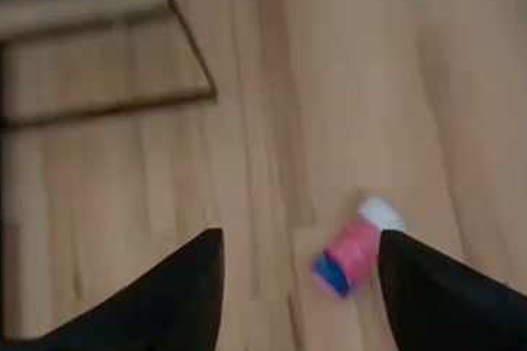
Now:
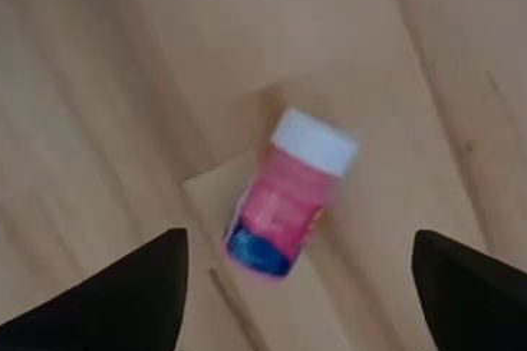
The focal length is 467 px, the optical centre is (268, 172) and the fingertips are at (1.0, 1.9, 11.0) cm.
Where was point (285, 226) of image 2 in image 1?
[353, 261]
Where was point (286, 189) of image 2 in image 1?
[358, 238]
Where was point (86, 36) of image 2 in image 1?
[270, 137]
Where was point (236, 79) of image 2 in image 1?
[340, 177]
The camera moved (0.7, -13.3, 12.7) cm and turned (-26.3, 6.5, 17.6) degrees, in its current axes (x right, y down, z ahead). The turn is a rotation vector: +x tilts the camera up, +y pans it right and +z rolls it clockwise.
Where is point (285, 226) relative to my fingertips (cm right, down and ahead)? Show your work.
In image 1: (353, 261)
Lens distortion: small
Corrected for the turn = (353, 261) rotated by (26.3, -6.5, -17.6) degrees = (290, 23)
Parallax in y = 23 - 226 = -203 px
Pixels from centre = 23 - 172 = -149 px
Depth = (focal length * move down - pixels from centre * move ahead) / parallax = (467 * (-13.3) - (-149) * 12.7) / (-203) = (-6211.1 - (-1892.3)) / (-203) = -4318.8 / (-203) = 21.3 cm
Right of the camera = (x - centre x) * depth / focal length = (285 - 268) * 21.3 / 467 = 0.8 cm
Down from the camera = (y - centre y) * depth / focal length = (226 - 172) * 21.3 / 467 = 2.5 cm
From the fingertips = (right, down, depth) - fingertips = (0.8, 2.5, 21.3) - (1.0, 1.9, 11.0) = (-0.2, 0.6, 10.3) cm
Between the fingers? no
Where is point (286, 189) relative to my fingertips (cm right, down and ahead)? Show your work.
In image 1: (358, 238)
Lens distortion: small
Corrected for the turn = (358, 238) rotated by (26.3, -6.5, -17.6) degrees = (289, -2)
Parallax in y = -2 - 189 = -191 px
Pixels from centre = -2 - 172 = -174 px
Depth = (focal length * move down - pixels from centre * move ahead) / parallax = (467 * (-13.3) - (-174) * 12.7) / (-191) = (-6211.1 - (-2209.8)) / (-191) = -4001.3 / (-191) = 20.9 cm
Right of the camera = (x - centre x) * depth / focal length = (286 - 268) * 20.9 / 467 = 0.8 cm
Down from the camera = (y - centre y) * depth / focal length = (189 - 172) * 20.9 / 467 = 0.8 cm
From the fingertips = (right, down, depth) - fingertips = (0.8, 0.8, 20.9) - (1.0, 1.9, 11.0) = (-0.2, -1.1, 9.9) cm
Between the fingers? no
